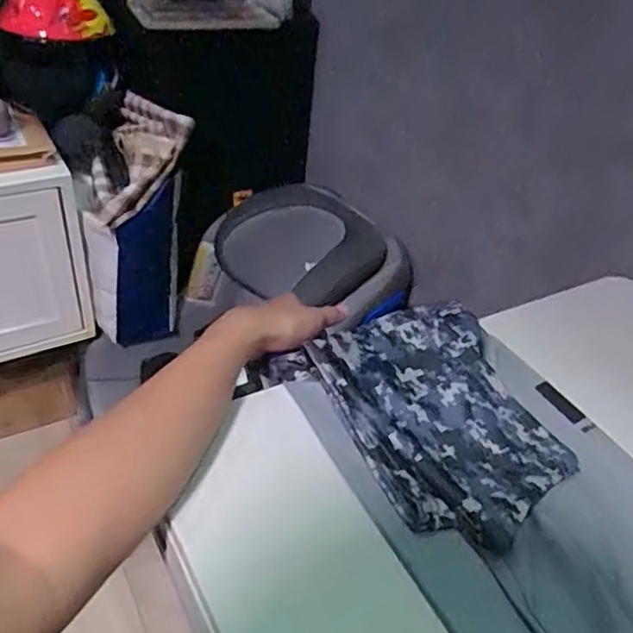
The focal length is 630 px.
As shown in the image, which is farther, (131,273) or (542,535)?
(131,273)

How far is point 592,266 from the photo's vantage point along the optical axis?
74.6cm

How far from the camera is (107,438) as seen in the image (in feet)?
1.338

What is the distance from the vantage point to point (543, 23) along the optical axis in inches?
34.59

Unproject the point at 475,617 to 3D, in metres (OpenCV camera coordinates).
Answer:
(0.101, 0.191, 0.400)

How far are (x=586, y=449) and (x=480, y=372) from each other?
0.104 metres

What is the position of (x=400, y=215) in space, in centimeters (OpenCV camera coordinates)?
(14.5, -17.5, 108.5)

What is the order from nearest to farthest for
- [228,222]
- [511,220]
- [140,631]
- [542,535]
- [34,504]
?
[34,504] < [542,535] < [511,220] < [140,631] < [228,222]

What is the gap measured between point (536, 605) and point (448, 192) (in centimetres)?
72.6

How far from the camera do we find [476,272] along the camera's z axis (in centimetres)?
88.1

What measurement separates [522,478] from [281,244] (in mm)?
894

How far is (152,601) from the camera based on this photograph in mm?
1140

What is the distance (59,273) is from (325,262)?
1.548ft

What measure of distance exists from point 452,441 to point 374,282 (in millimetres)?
608

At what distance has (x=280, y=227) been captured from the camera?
4.141ft

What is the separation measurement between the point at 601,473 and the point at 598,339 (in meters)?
0.231

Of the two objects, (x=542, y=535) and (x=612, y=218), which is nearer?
(x=542, y=535)

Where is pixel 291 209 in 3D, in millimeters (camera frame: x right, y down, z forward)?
(-50, -211, 1238)

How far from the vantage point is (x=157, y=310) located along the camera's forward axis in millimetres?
1304

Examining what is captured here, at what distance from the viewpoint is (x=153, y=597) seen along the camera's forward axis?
1.144 metres

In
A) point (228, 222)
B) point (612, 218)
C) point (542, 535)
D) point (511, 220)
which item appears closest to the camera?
point (542, 535)

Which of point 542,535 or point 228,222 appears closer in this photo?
point 542,535

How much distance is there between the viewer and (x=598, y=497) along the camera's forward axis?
1.525 ft
